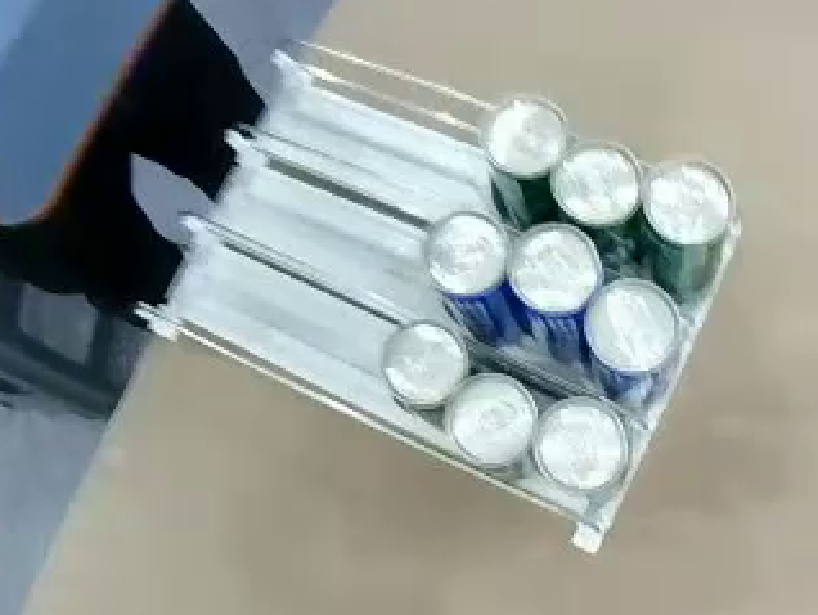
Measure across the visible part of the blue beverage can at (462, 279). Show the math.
Physical size: about 4.1 cm
Edges: (432, 282), (504, 275)
Size in the image = sqrt((504 - 432)^2 + (282 - 275)^2) = 72 px
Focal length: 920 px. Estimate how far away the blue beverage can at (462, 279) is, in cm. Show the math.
Distance from the camera = focal length * physical size / size in the image = 920 * 4.1 / 72 = 52.4 cm
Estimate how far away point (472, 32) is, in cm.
70.5
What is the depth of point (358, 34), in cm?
72.7
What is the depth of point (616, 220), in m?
0.509
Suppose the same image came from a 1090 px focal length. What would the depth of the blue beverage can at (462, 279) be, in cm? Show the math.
Distance from the camera = focal length * physical size / size in the image = 1090 * 4.1 / 72 = 62.1 cm
